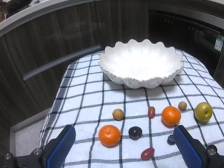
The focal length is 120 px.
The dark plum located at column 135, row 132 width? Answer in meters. roughly 0.029 m
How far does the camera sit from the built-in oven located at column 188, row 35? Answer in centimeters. roughly 61.8 cm
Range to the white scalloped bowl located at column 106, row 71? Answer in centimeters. roughly 33.3 cm
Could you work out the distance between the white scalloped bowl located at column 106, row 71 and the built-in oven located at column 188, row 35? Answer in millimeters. roughly 593 mm
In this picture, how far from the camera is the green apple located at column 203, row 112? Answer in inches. roughly 9.4 in
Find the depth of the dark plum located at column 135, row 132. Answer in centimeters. roughly 23.8 cm
